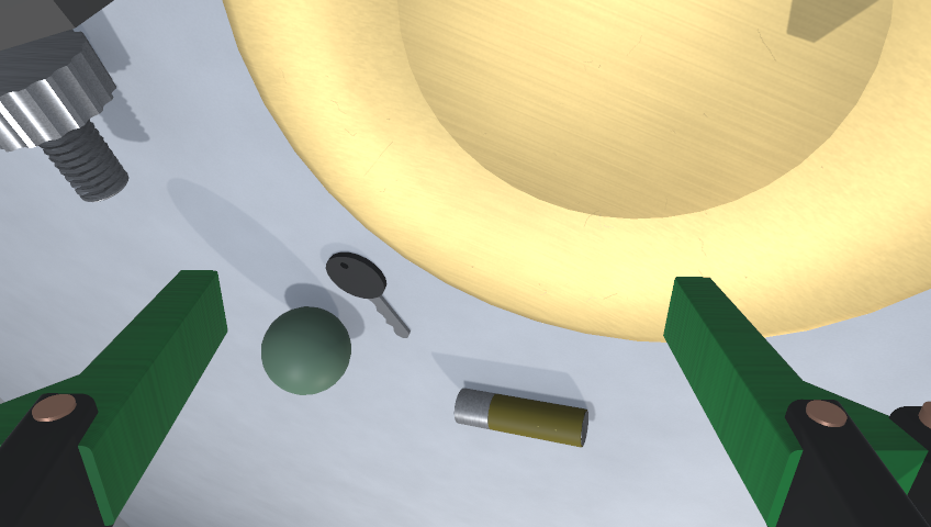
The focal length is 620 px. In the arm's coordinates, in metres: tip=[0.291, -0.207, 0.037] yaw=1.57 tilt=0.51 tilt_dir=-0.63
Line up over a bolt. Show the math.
Bolt: pixel (57, 104)
Where the gripper would land: (547, 70)
Error right in the picture ≈ -0.153 m
Error up in the picture ≈ -0.030 m
Picture right, in the arm's axes = (cos(yaw), sin(yaw)) = (cos(1.57), sin(1.57)) = (0.001, 1.000)
Picture up, in the arm's axes = (-sin(yaw), cos(yaw)) = (-1.000, 0.001)
Move = error right × picture right + error up × picture up = -0.153 × (0.001, 1.000) + (-0.030) × (-1.000, 0.001) = (0.030, -0.153) m
New position = tip + move = (0.291, -0.207) + (0.030, -0.153) = (0.321, -0.360) m
Length of the move = √(0.030² + (-0.153)²) = 0.156 m
Already lined up (within 0.02 m)? 0.156 ≥ 0.02, so no
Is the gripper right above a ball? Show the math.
Ball: pixel (305, 350)
Where the gripper would land: (547, 70)
Error right in the picture ≈ -0.087 m
Error up in the picture ≈ -0.150 m
Picture right, in the arm's axes = (cos(yaw), sin(yaw)) = (cos(1.57), sin(1.57)) = (0.001, 1.000)
Picture up, in the arm's axes = (-sin(yaw), cos(yaw)) = (-1.000, 0.001)
Move = error right × picture right + error up × picture up = -0.087 × (0.001, 1.000) + (-0.150) × (-1.000, 0.001) = (0.150, -0.087) m
New position = tip + move = (0.291, -0.207) + (0.150, -0.087) = (0.441, -0.294) m
Length of the move = √(0.150² + (-0.087)²) = 0.173 m
Lined up (within 0.02 m)? 0.173 ≥ 0.02, so no
